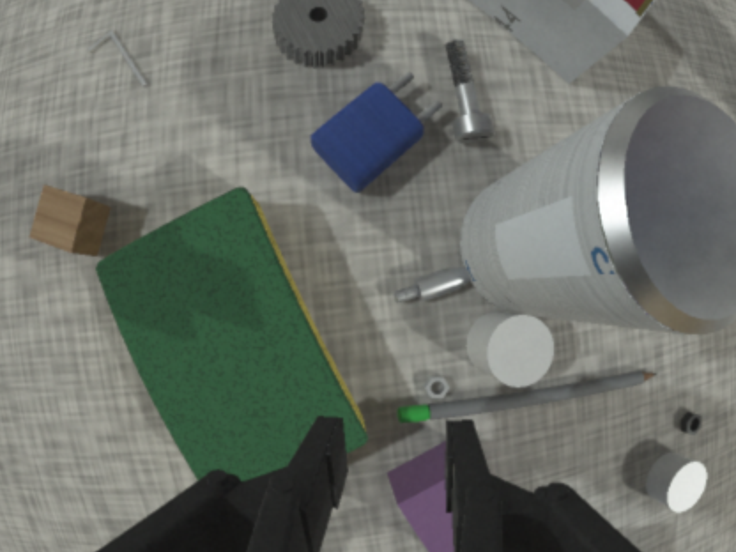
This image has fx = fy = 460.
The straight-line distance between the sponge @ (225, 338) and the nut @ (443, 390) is 98 millimeters.
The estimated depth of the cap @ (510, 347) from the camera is 178 millimeters.
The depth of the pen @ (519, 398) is 200 millimeters.
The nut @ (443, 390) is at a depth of 201 millimeters.
